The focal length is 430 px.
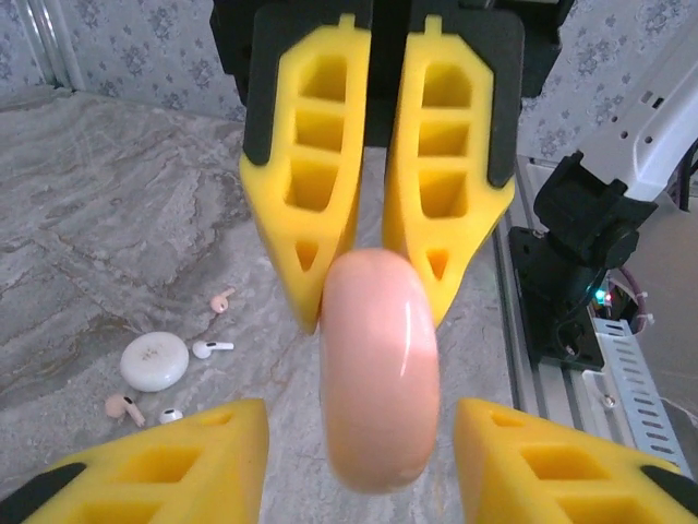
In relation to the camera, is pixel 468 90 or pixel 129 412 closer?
pixel 468 90

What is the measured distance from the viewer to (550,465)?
0.226ft

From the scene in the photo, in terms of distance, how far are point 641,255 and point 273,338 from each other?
478 millimetres

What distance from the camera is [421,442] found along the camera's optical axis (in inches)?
2.91

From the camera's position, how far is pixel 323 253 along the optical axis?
3.52 inches

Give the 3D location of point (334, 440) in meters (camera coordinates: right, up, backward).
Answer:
(-0.003, -0.031, -0.074)

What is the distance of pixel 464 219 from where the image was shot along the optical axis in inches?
3.55

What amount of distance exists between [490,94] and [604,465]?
73 millimetres

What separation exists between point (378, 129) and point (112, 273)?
357 mm

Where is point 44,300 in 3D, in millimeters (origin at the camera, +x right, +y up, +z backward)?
(-274, -34, -374)

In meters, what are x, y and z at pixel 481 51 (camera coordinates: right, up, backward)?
(0.028, 0.046, -0.093)

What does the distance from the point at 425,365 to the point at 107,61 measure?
84.3 cm

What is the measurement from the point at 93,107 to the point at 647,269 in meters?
0.80

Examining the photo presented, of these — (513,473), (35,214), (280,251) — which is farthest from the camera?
(35,214)

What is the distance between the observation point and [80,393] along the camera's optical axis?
319 millimetres

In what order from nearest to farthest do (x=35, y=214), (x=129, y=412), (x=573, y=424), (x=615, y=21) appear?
(x=129, y=412)
(x=573, y=424)
(x=35, y=214)
(x=615, y=21)

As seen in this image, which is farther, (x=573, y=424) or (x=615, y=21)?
(x=615, y=21)

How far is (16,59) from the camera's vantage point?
25.64 inches

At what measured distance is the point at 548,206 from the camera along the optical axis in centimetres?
39.1

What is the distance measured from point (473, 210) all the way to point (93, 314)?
1.252 ft

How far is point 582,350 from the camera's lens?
1.319ft

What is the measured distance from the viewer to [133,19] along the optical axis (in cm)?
65.5
